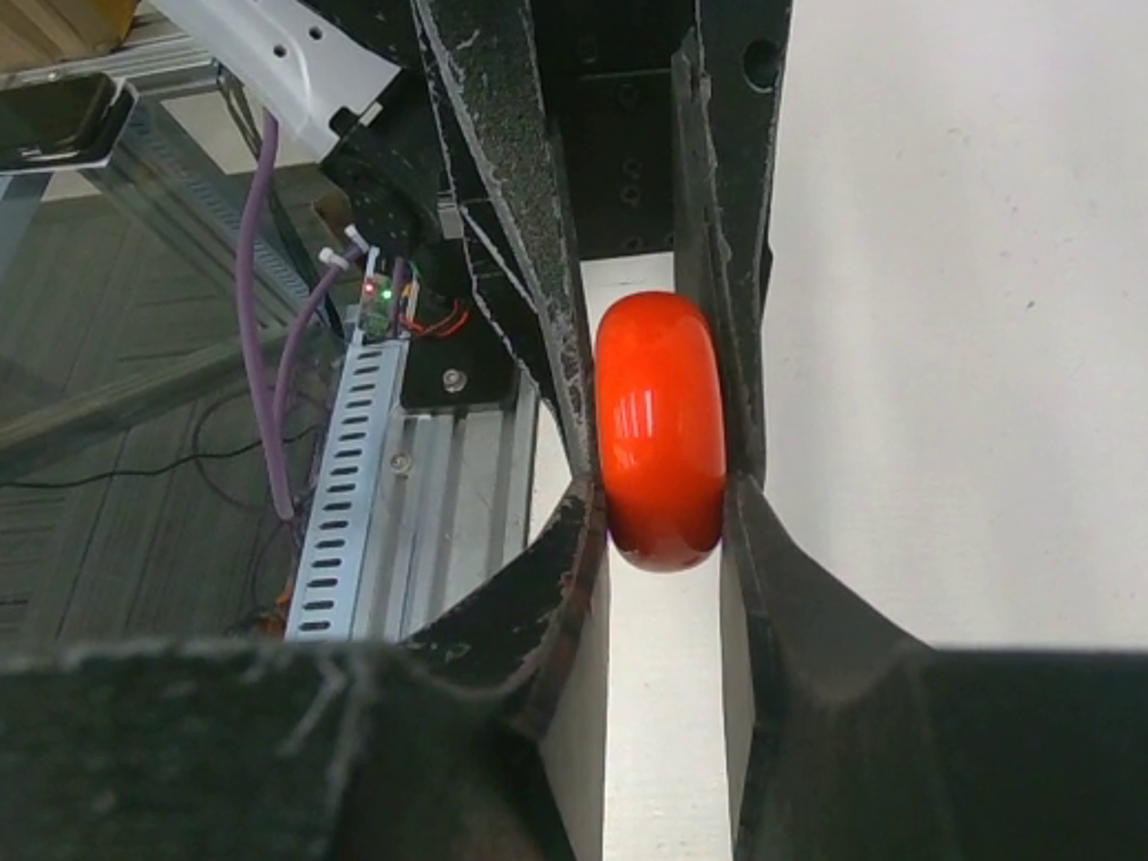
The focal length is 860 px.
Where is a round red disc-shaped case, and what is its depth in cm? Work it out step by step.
Position in the image: (658, 374)
Edges: (652, 292), (670, 569)
Span in the image = sqrt((670 - 652)^2 + (569 - 292)^2) = 278 px
Actual span: about 4.6 cm
Depth = focal length * actual span / span in the image = 860 * 4.6 / 278 = 14.2 cm
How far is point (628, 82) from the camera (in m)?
0.18
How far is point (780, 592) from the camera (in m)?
0.09
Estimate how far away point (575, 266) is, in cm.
16.1
